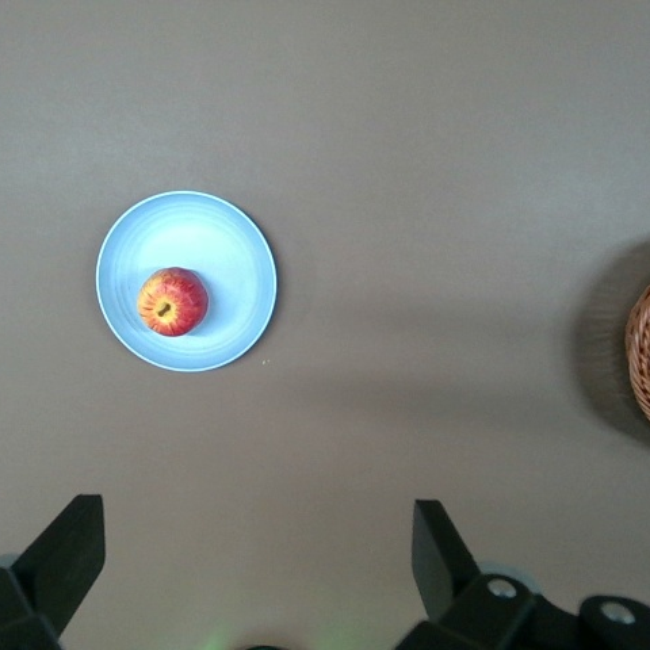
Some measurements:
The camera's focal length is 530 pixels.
Input: Would the apple at pixel (172, 297) overhang the gripper less than the blue plate at pixel (194, 230) does?
Output: Yes.
Input: Which would leave more of the scene visible when the robot holds it up to its camera, the apple at pixel (172, 297) or the blue plate at pixel (194, 230)?
Output: The apple.
